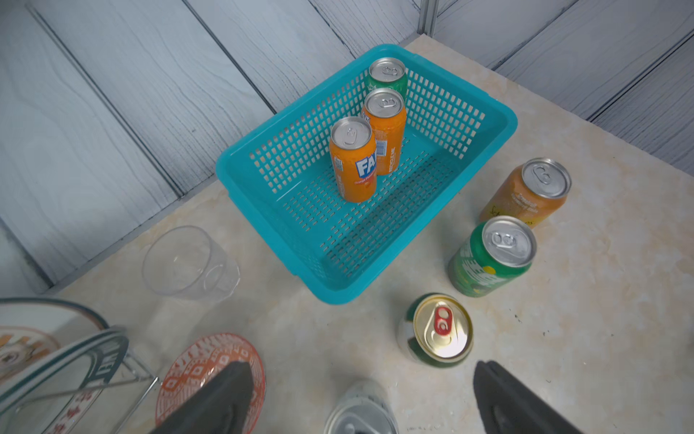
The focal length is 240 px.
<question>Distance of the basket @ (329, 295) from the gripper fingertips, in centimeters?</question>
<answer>15.0 cm</answer>
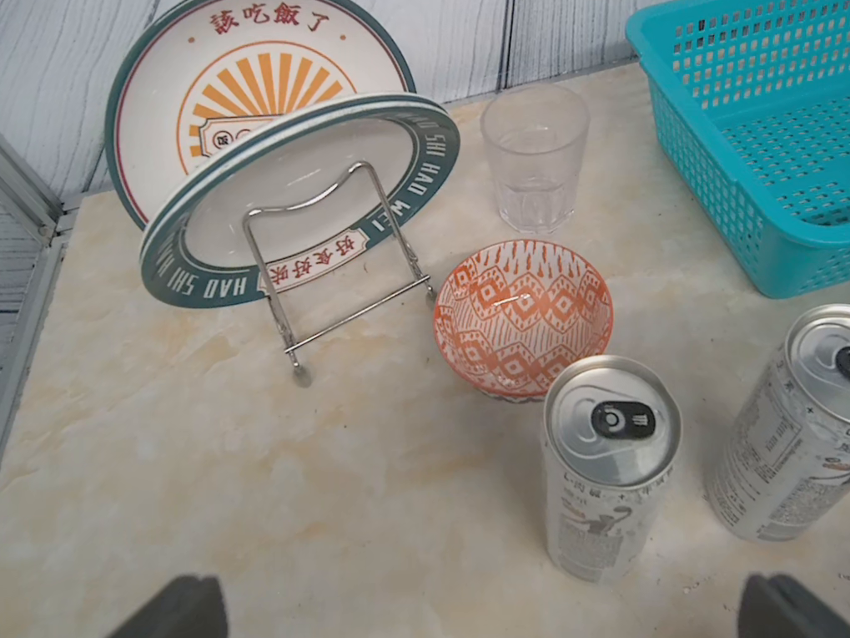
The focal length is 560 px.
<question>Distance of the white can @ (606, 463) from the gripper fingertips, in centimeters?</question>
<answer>12.9 cm</answer>
